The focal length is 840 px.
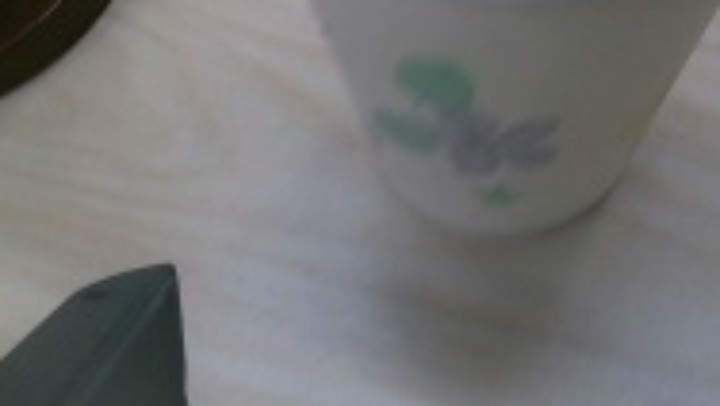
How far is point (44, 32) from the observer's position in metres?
0.18

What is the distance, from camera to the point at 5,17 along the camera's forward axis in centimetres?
18.2

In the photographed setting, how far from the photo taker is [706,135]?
0.16m

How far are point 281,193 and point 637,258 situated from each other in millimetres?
70

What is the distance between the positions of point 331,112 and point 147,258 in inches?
1.85

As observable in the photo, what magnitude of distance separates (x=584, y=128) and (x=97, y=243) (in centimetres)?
10.0

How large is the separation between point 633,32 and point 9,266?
0.13 metres

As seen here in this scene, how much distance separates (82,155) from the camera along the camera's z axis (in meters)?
0.18

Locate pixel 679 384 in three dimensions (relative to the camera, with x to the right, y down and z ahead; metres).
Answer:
(0.056, 0.032, 0.140)

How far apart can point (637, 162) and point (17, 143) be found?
0.419ft

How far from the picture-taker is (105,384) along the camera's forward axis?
0.250ft

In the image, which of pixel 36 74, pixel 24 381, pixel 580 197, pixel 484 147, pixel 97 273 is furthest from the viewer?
pixel 36 74

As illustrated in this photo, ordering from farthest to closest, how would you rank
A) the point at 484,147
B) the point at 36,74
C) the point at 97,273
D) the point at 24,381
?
the point at 36,74 → the point at 97,273 → the point at 484,147 → the point at 24,381

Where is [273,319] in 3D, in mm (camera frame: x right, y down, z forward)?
(-16, 22, 156)

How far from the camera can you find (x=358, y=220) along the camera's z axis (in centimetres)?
16.2

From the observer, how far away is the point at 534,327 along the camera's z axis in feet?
0.48

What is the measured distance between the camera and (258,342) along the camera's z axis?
0.505ft

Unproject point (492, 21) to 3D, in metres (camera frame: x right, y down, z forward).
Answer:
(0.014, -0.019, 0.088)

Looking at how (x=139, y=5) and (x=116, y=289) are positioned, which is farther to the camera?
(x=139, y=5)

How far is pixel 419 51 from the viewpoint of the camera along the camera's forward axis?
99 mm

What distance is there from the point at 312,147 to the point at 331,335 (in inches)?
1.58

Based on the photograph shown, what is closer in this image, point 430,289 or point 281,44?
point 430,289

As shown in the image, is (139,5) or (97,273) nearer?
(97,273)
